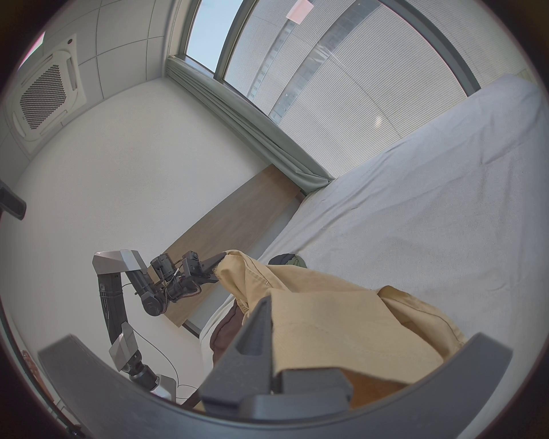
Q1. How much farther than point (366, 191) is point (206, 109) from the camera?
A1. 74.5 centimetres.

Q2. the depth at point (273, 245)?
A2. 98.3 centimetres.

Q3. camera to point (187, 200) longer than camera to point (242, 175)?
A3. No.

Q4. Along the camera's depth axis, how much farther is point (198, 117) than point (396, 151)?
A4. 63.9 centimetres.

